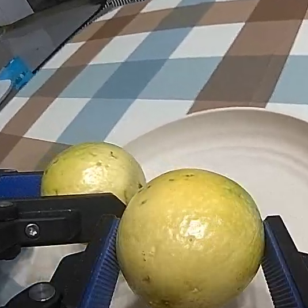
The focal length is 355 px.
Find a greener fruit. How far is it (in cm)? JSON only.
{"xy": [94, 172], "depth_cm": 14.9}
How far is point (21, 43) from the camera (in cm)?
257.7
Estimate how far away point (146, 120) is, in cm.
29.9
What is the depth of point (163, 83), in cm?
33.1
